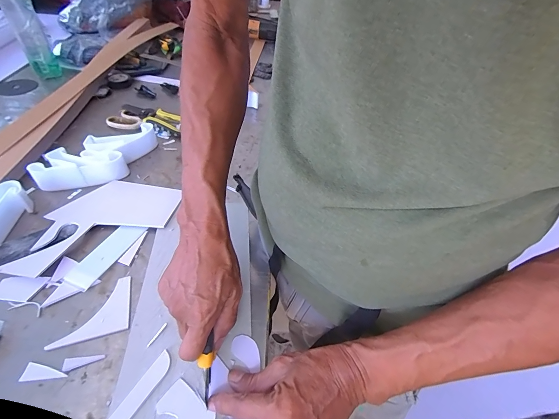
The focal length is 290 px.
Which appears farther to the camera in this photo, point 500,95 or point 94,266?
point 94,266

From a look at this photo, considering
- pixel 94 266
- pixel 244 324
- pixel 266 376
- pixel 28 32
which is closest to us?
pixel 266 376

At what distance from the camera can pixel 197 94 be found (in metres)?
0.32

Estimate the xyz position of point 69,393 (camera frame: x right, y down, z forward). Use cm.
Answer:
(-21.2, 18.5, 29.3)

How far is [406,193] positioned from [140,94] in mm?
758

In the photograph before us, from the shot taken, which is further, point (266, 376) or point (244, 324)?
point (244, 324)

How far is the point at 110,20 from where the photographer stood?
101.5 cm

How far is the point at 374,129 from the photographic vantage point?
18.7 cm

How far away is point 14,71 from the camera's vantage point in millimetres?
773

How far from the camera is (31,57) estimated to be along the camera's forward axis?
0.73 meters

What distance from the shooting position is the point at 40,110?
0.58 m

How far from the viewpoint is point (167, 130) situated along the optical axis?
2.048ft

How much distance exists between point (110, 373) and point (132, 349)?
0.03 meters

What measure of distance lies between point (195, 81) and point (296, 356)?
30.4 centimetres

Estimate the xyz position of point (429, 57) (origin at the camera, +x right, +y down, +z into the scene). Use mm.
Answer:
(77, -79, 150)

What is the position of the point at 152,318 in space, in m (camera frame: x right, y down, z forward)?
(-0.152, 0.130, 0.346)

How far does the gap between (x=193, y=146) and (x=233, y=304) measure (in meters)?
0.17

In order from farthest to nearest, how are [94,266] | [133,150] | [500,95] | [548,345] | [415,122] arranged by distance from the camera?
[133,150]
[94,266]
[548,345]
[415,122]
[500,95]

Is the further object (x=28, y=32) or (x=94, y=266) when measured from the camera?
(x=28, y=32)

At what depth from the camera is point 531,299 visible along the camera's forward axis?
22.5 centimetres

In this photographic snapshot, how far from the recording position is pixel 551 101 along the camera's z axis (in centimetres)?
14.1

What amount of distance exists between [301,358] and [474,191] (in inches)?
7.97

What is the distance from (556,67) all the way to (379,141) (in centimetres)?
8.6
